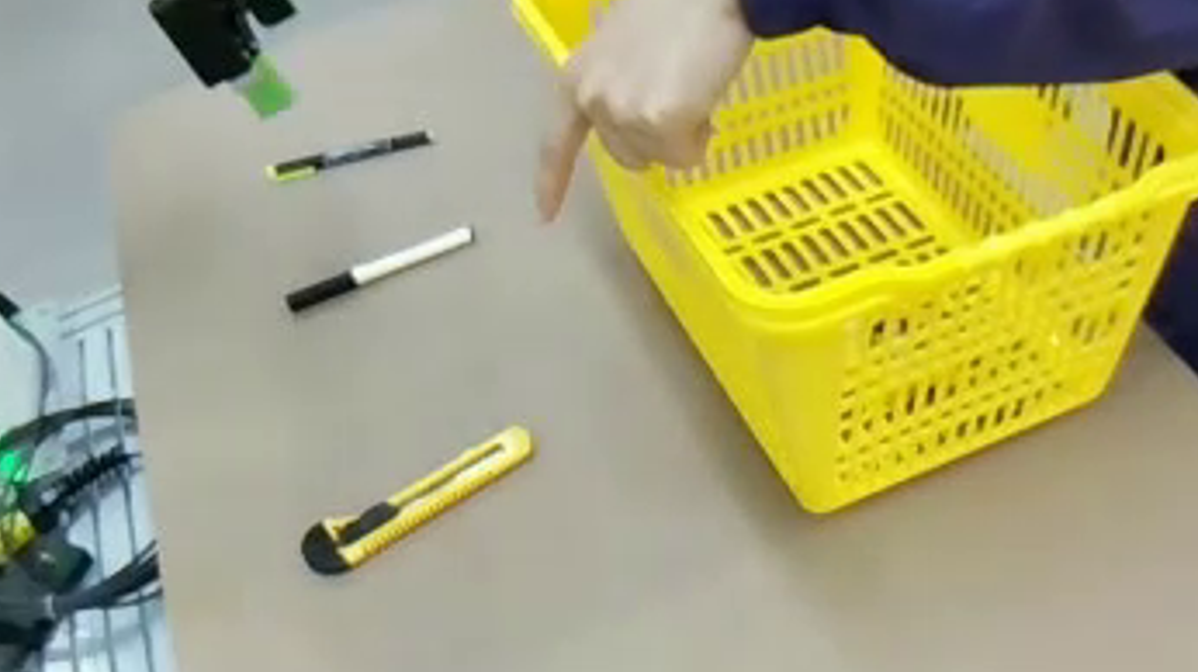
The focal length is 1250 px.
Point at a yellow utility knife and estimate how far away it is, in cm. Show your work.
Location: (344, 542)
Endpoints: (308, 559), (531, 448)
Size in pixels = sqrt((531 - 308)^2 + (559 - 448)^2) = 249 px
Actual size ≈ 14.1 cm
Distance from the camera = focal length * actual size / size in pixels = 1250 * 14.1 / 249 = 70.8 cm
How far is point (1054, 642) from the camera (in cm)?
58.7
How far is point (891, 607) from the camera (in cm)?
61.7
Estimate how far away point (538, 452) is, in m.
0.72
